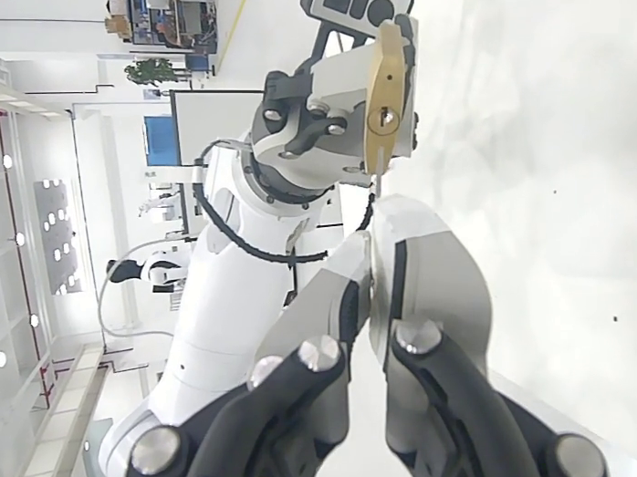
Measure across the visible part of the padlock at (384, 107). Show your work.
True span ≈ 5.7 cm
Endpoints: (379, 176), (392, 21)
Apparent span = √((392 - 379)² + (176 - 21)²) = 156 px
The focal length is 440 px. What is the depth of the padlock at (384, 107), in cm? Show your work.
Depth = focal length × true span / apparent span = 440 × 5.7 / 156 = 16.1 cm
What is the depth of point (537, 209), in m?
0.288
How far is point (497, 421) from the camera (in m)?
0.072
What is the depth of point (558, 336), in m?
0.287
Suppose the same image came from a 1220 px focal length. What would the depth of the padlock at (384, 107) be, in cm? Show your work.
Depth = focal length × true span / apparent span = 1220 × 5.7 / 156 = 44.6 cm
